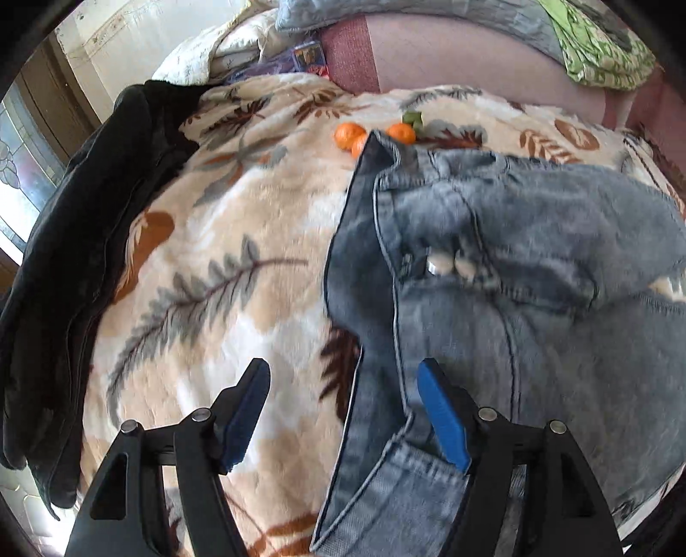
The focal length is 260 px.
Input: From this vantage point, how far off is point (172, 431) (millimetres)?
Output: 65 mm, roughly.
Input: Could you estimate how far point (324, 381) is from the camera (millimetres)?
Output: 147 mm.
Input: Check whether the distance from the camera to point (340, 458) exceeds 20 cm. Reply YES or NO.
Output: NO
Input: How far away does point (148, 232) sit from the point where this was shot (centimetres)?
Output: I'd estimate 21.4 cm.
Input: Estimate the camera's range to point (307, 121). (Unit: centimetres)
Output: It's 29.9 cm away.
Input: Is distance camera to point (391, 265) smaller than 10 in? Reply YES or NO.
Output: YES
